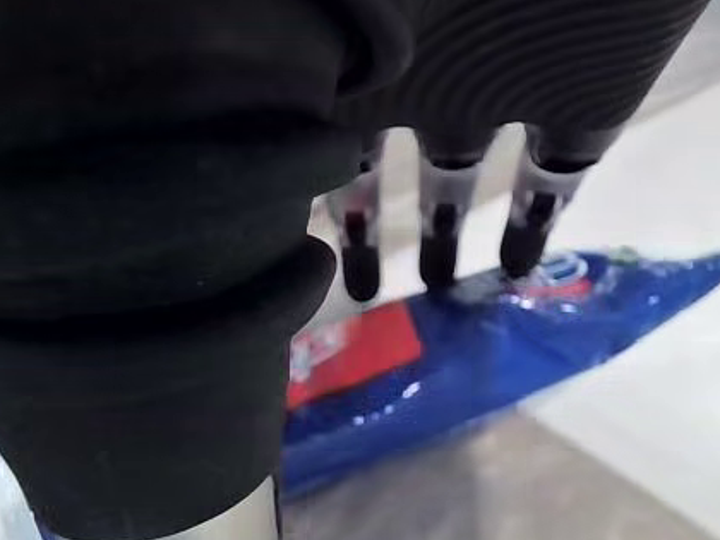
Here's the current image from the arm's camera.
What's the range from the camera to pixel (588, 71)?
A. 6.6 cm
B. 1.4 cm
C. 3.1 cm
A
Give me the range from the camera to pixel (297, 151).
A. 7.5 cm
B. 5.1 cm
B
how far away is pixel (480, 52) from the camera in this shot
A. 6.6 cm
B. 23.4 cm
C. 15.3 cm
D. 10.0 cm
A
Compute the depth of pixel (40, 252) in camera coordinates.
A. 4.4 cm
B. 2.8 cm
A
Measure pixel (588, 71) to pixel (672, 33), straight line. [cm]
1.0 cm
